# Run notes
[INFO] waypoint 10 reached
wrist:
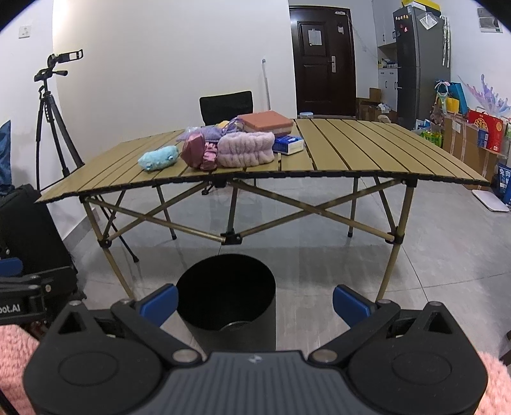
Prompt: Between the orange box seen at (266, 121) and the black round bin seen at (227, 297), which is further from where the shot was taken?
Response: black round bin

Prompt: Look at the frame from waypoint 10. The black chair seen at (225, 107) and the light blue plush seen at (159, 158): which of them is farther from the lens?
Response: black chair

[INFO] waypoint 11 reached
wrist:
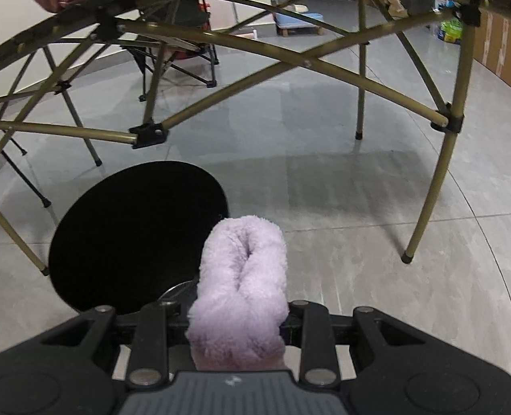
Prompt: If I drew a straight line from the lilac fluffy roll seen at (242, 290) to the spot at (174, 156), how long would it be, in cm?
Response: 80.7

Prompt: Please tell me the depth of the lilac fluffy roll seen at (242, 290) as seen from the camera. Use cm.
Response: 10.3

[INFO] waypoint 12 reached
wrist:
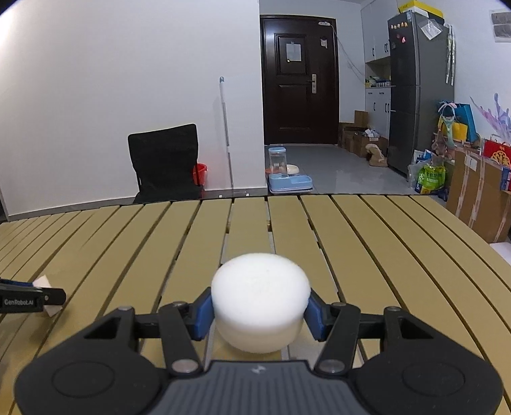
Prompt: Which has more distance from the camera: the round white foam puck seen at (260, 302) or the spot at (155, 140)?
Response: spot at (155, 140)

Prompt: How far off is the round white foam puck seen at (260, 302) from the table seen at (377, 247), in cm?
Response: 24.1

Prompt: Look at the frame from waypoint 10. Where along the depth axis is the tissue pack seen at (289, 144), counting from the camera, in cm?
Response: 42.7

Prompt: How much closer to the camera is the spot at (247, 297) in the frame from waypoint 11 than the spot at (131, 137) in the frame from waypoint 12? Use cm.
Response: 100.3

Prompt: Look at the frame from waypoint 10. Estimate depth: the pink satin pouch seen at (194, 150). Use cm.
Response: 37.3

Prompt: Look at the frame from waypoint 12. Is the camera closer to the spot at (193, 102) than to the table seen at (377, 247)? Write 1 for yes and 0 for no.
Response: 0

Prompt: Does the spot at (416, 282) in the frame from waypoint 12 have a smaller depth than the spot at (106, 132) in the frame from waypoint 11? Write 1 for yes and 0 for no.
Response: 1

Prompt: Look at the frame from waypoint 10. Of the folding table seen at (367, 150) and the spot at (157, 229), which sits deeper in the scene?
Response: spot at (157, 229)

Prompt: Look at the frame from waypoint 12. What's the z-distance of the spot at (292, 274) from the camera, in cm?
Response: 11.9

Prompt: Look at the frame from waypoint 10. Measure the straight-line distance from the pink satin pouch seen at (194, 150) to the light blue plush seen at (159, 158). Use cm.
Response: 11.5

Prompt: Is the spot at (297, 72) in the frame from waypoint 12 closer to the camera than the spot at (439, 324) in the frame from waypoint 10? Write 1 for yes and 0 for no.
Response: 0

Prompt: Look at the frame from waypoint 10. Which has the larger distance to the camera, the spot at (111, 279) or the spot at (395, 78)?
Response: spot at (395, 78)

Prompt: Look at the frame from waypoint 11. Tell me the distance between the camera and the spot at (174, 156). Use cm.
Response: 85.4

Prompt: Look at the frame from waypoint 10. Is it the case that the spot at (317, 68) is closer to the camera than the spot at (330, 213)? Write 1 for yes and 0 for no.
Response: 0

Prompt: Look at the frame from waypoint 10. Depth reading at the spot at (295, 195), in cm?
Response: 135.4

